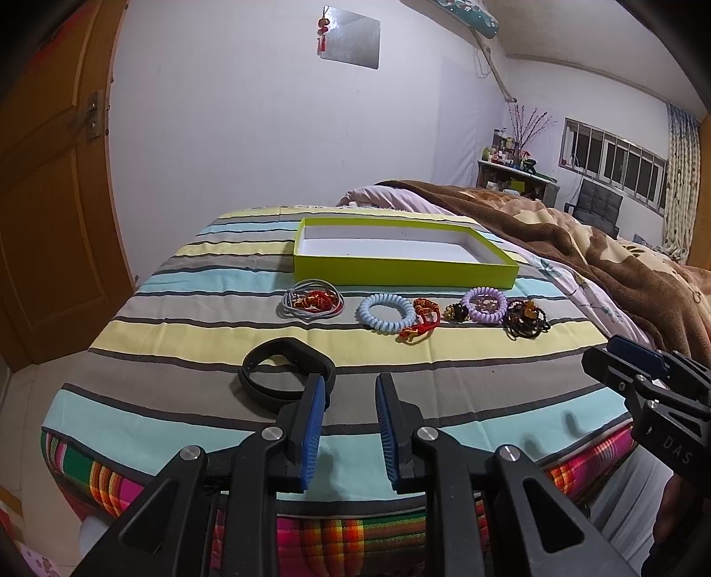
Tell me which of the spot at [153, 346] and the spot at [458, 203] is more distant from the lens. spot at [458, 203]
Work out how far the spot at [535, 117] is from the camera's viewpoint. Measure in cm. 171.4
need distance the spot at [277, 190] to the spot at [535, 117]
Measure in cm. 256.6
